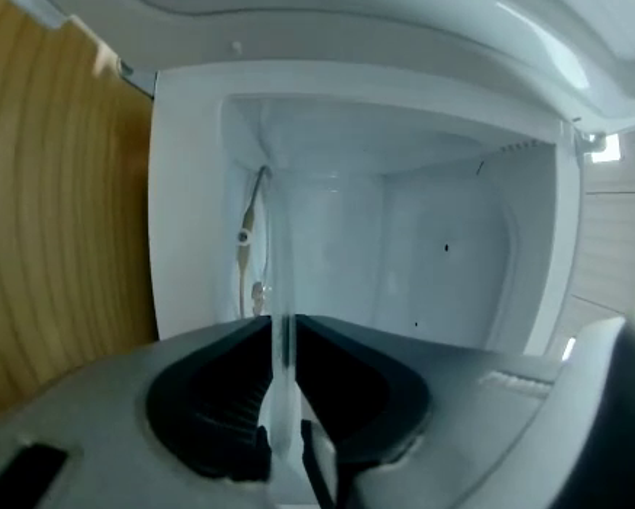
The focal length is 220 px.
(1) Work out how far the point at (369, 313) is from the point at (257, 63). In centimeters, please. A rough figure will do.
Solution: 37
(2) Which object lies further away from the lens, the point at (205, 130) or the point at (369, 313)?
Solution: point at (369, 313)
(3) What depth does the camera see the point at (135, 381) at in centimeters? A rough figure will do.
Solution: 5
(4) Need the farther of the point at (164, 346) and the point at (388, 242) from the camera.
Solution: point at (388, 242)
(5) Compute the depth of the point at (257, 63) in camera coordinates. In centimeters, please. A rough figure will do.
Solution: 6
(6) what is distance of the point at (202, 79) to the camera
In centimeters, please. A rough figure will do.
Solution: 6
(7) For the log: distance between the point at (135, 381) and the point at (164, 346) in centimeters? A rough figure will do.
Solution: 2
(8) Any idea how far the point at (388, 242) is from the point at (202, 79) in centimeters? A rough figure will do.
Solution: 31
